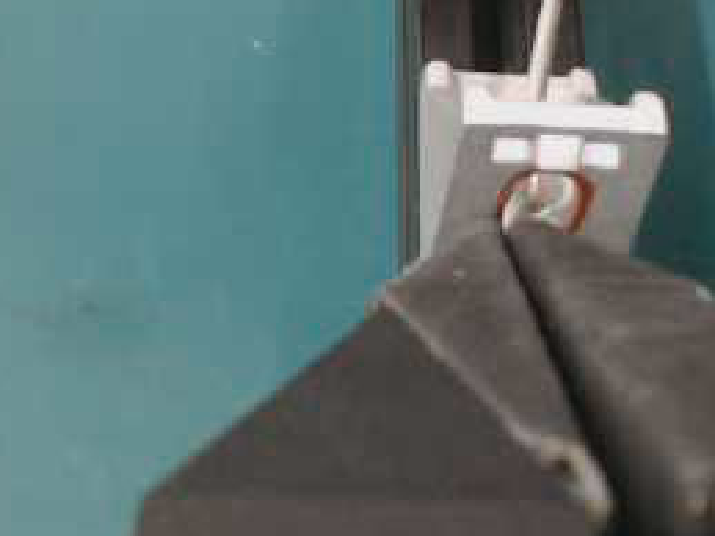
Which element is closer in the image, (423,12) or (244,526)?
(244,526)

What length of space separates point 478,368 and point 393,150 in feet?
0.450

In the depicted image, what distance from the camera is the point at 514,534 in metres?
0.081

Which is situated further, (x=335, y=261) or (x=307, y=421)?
(x=335, y=261)

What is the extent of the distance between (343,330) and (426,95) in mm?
43

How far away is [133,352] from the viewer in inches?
8.75

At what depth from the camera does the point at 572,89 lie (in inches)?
7.49

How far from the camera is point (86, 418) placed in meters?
0.216

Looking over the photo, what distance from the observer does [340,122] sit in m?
0.247

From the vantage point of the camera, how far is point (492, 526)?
0.267 feet

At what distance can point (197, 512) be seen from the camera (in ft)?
0.273

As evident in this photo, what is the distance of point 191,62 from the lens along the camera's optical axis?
0.251 m

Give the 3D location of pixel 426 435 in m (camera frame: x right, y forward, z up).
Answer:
(0.004, 0.096, -0.009)

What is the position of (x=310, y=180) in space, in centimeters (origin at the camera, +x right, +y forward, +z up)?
(-0.6, 24.1, 1.2)

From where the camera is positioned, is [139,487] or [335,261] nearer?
[139,487]

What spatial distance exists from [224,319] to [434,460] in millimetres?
137
